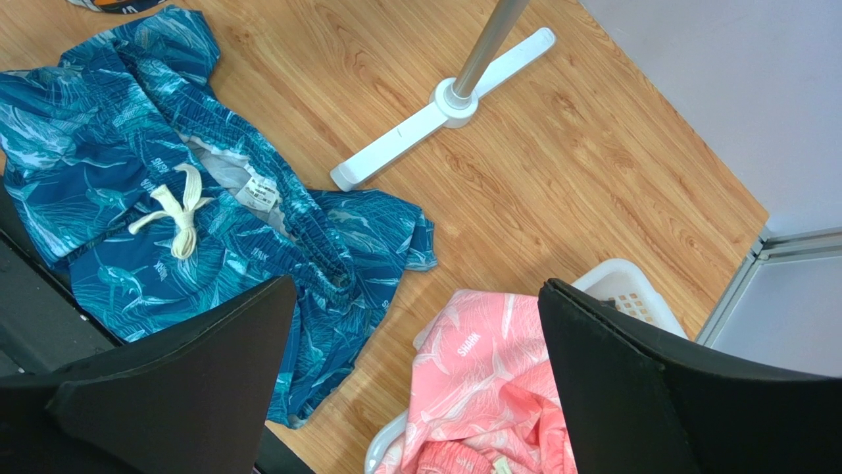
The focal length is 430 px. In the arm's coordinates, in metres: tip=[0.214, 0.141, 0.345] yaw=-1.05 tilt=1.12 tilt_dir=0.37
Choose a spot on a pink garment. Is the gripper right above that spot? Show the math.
Pink garment: pixel (484, 385)
Where the gripper would land: (335, 311)
Gap right in the picture: about 0.114 m
Gap up in the picture: about -0.063 m
Picture right, in the arm's axes = (cos(yaw), sin(yaw)) = (cos(-1.05), sin(-1.05)) = (0.498, -0.867)
Picture up, in the arm's axes = (-sin(yaw), cos(yaw)) = (0.867, 0.498)
Move = gap right * picture right + gap up * picture up = 0.114 * (0.498, -0.867) + (-0.063) * (0.867, 0.498) = (0.002, -0.130) m
New position = tip + move = (0.214, 0.141) + (0.002, -0.130) = (0.216, 0.011) m
Length of the move = sqrt(0.002^2 + (-0.130)^2) = 0.130 m
Lined up (within 0.02 m)? 0.130 >= 0.02, so no
